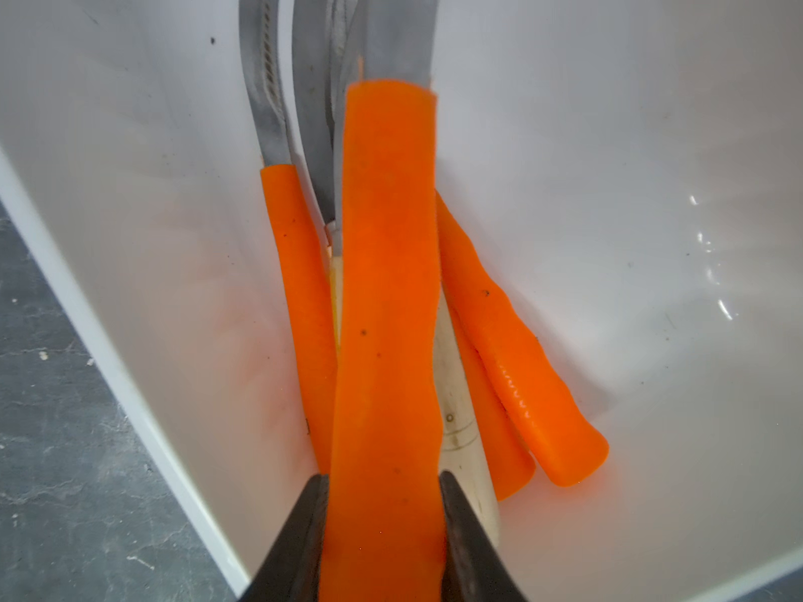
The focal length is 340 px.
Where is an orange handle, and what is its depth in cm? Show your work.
Location: (568, 446)
Endpoints: (480, 357), (526, 326)
Size in pixels = √((526 − 480)² + (357 − 326)²) = 55 px
Physical size ≈ 2.4 cm
Distance = focal length × physical size / size in pixels = 340 × 2.4 / 55 = 14.8 cm
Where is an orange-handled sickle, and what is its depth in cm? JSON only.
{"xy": [394, 519], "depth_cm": 6.5}
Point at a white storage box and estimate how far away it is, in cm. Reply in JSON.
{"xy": [655, 136], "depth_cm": 15.5}
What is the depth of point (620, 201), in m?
0.16
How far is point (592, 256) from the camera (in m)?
0.16
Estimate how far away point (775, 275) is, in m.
0.14
